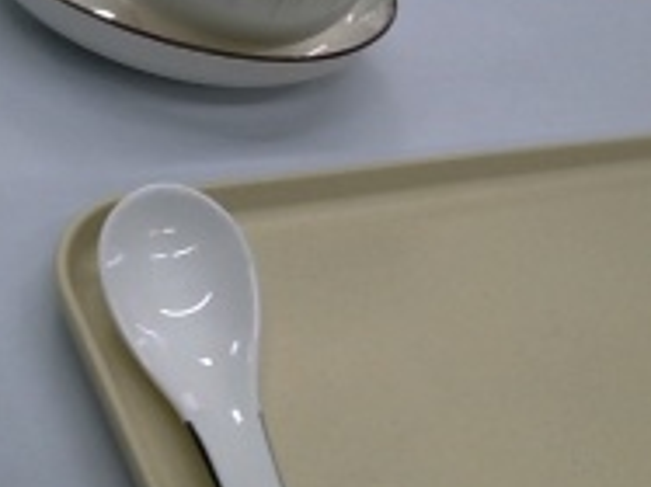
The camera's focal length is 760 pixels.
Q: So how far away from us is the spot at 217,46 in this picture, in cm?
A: About 26.9 cm.
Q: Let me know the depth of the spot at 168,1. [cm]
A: It's roughly 25.2 cm from the lens.
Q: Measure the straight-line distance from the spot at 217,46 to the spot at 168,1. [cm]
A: About 2.4 cm apart.
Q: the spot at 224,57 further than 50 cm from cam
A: no
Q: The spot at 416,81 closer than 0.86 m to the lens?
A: yes
